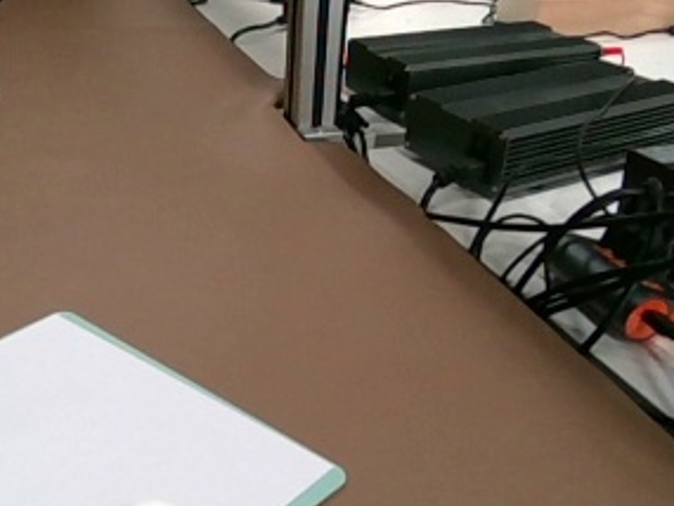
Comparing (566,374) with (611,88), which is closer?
(566,374)

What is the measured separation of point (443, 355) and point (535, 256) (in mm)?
159

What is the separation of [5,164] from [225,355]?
1.145 ft

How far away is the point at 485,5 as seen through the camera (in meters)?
1.44

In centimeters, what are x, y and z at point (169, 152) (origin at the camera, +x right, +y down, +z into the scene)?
(-15.0, -8.9, 80.7)

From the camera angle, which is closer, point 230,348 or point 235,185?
point 230,348

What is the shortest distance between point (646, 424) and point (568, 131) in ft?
1.11

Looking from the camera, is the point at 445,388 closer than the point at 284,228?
Yes

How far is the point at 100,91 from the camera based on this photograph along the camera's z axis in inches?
37.39

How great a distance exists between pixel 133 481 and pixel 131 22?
91.8cm

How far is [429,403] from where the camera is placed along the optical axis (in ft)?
1.65

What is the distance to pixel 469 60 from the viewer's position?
93.0cm

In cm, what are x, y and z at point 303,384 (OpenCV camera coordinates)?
(-1.9, 7.3, 50.9)

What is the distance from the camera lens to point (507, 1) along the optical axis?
1315 millimetres

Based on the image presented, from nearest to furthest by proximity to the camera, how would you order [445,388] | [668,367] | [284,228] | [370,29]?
[445,388] → [668,367] → [284,228] → [370,29]

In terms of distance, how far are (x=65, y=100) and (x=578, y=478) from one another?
664 mm

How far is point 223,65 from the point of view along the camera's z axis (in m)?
1.06

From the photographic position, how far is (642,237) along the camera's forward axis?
60.1cm

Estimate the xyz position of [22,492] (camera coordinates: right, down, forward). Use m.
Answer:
(-0.146, 0.112, 0.407)

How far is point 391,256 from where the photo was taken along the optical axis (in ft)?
2.15

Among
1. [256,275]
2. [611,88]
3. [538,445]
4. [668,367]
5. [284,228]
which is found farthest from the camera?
[611,88]

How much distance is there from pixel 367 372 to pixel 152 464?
14.4 centimetres

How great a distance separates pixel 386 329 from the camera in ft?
1.86
